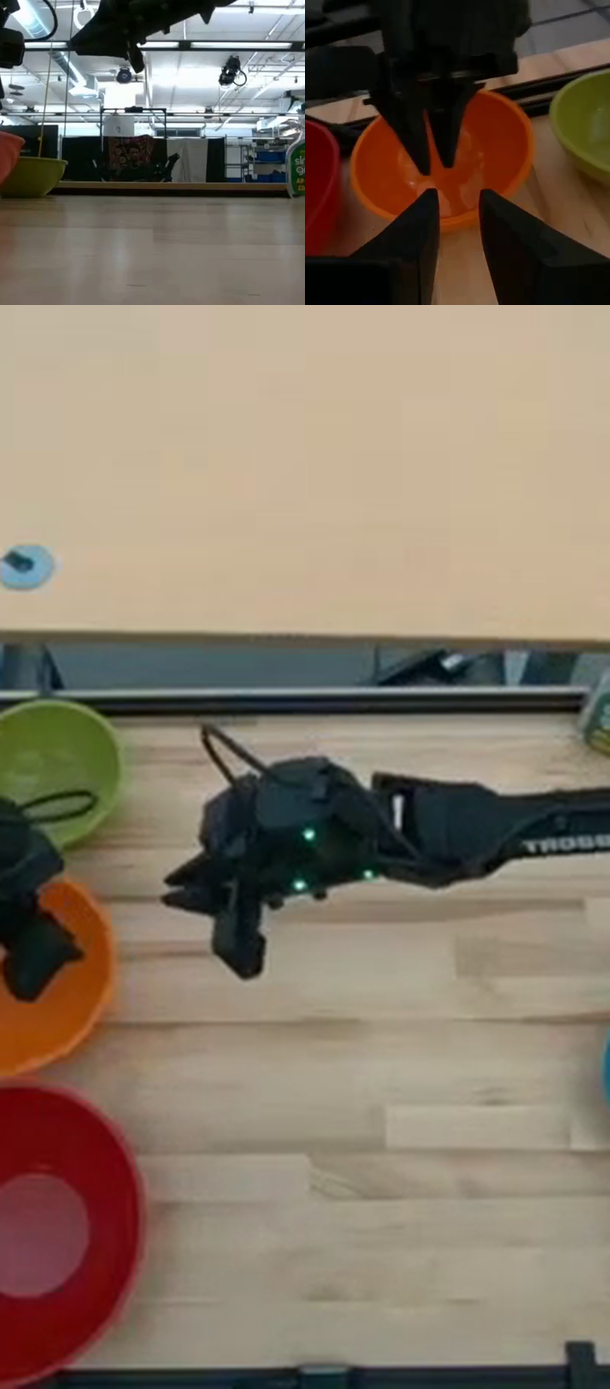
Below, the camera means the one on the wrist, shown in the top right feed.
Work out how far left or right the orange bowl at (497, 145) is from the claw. 7.7 cm to the right, approximately.
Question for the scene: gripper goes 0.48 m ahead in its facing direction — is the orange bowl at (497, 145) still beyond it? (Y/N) N
